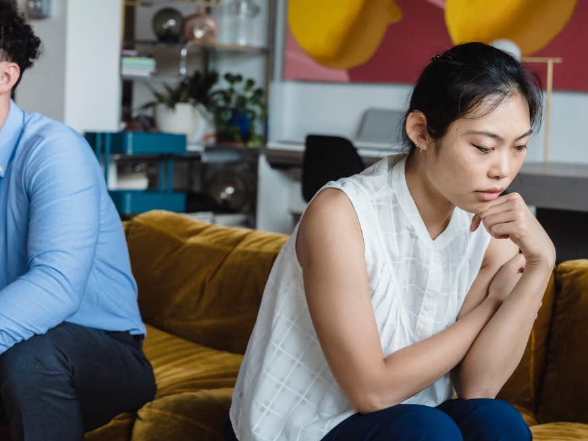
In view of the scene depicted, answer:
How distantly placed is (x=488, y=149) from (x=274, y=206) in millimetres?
3820

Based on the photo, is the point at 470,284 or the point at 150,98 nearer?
the point at 470,284

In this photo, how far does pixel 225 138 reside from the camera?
541cm

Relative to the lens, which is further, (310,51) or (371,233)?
(310,51)

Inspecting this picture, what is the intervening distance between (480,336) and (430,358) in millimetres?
110

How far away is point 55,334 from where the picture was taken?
5.47 ft

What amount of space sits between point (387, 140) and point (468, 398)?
146 inches

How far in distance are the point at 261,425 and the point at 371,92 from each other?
4122mm

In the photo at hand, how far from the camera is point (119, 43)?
177 inches

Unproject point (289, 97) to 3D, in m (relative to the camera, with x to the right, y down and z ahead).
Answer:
(-0.03, -0.73, 5.74)

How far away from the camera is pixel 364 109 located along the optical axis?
5.42 meters

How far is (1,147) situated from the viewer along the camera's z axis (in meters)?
1.85

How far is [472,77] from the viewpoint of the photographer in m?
1.35

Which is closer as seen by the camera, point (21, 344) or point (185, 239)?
point (21, 344)

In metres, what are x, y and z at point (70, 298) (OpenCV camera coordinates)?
(-0.39, 0.14, 1.67)

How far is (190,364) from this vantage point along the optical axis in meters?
2.10

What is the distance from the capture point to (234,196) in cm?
543

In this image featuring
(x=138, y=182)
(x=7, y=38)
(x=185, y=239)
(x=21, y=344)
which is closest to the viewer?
(x=21, y=344)

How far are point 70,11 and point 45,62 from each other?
0.27 meters

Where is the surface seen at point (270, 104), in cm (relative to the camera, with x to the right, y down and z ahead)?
(-14, -69, 569)

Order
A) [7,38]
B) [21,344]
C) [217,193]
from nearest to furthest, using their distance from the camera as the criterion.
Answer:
[21,344]
[7,38]
[217,193]

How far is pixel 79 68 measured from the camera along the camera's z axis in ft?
14.2

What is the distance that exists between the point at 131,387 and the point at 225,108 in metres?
3.79
